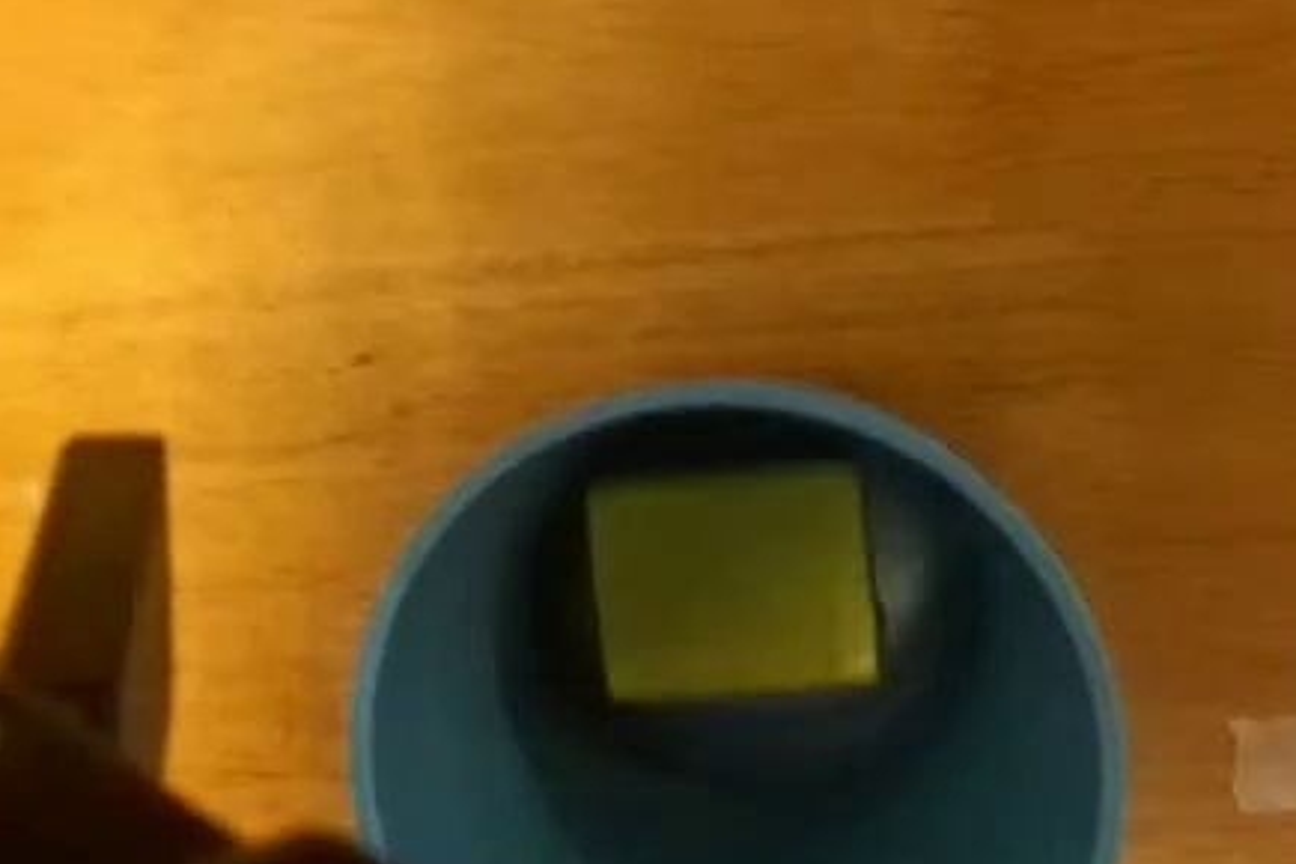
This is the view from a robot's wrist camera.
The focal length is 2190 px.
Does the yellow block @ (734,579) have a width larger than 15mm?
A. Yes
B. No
A
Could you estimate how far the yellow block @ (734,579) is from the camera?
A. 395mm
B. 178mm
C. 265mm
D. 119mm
C
